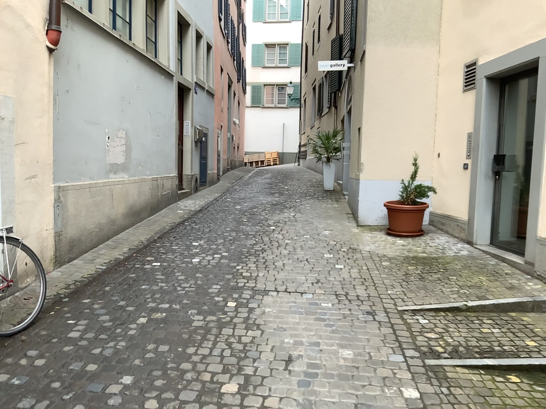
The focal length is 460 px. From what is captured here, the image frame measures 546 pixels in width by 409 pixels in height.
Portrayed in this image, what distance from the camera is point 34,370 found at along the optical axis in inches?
105

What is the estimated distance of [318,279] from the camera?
451cm

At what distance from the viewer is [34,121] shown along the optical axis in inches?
157

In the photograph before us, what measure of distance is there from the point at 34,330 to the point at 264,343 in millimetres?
1638

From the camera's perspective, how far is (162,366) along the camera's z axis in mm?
2799

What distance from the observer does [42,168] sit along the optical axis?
13.6ft

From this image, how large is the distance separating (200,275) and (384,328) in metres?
1.93

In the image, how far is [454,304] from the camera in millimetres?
3896

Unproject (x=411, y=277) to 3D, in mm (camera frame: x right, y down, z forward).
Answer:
(1472, 744, 4684)

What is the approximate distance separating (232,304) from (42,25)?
298 cm

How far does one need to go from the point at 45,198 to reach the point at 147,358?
210cm

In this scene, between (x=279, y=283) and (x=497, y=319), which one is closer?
(x=497, y=319)

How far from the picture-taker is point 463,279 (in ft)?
15.3

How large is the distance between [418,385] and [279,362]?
838mm

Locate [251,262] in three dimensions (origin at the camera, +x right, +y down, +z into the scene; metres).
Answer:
(-0.18, 0.63, 4.99)

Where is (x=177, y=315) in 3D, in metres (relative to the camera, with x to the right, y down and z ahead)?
(-0.72, 0.87, 3.59)

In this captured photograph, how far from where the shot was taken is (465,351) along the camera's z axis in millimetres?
3121

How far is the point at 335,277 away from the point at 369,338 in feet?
4.43

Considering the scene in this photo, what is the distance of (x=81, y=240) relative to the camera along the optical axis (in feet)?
16.2
